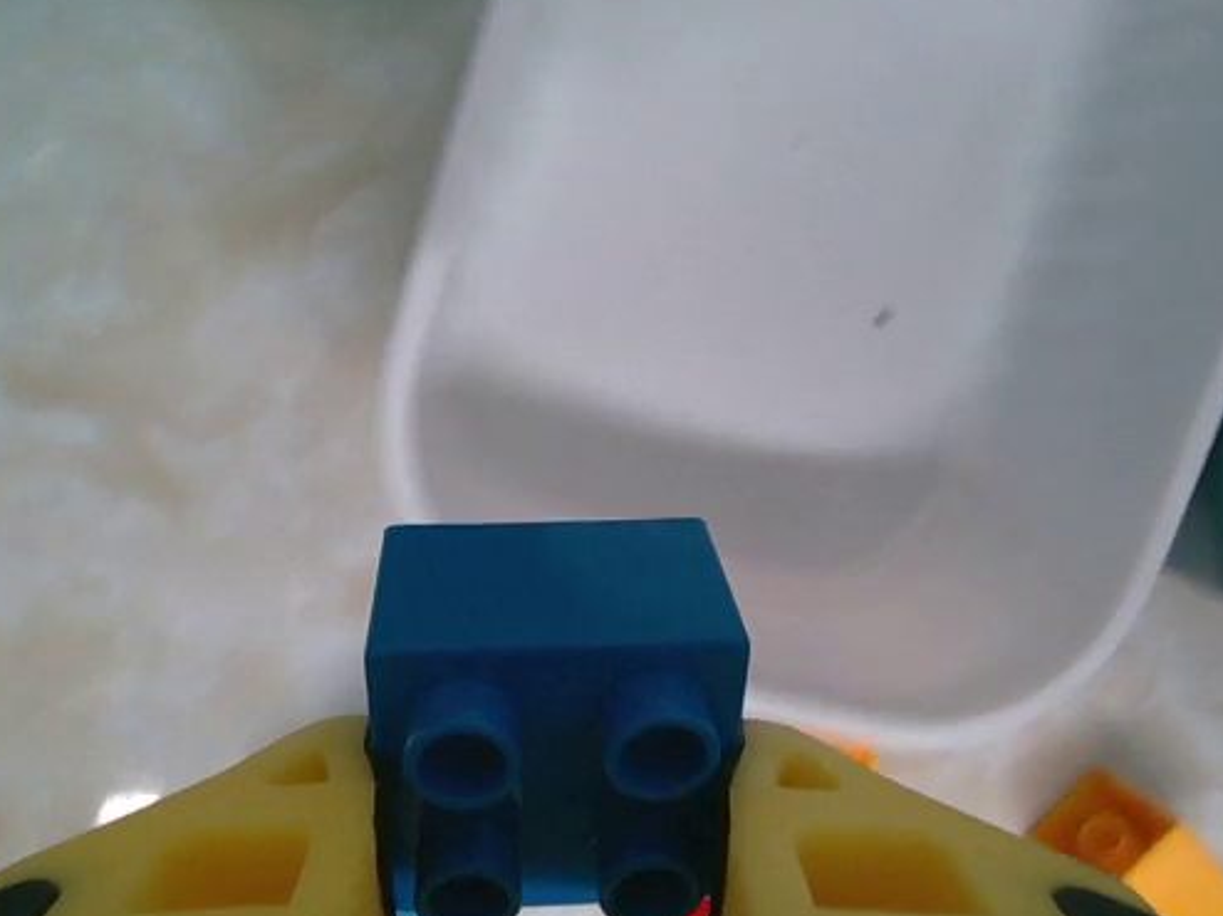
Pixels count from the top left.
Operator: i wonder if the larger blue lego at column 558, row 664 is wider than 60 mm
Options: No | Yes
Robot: No
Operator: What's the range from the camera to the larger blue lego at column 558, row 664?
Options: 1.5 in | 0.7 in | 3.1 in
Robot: 3.1 in
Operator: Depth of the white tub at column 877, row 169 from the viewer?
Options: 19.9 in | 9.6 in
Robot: 9.6 in
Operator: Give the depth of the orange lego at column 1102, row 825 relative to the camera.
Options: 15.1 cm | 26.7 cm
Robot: 26.7 cm
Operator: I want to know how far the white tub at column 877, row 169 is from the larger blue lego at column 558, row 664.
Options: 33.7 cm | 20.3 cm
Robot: 20.3 cm
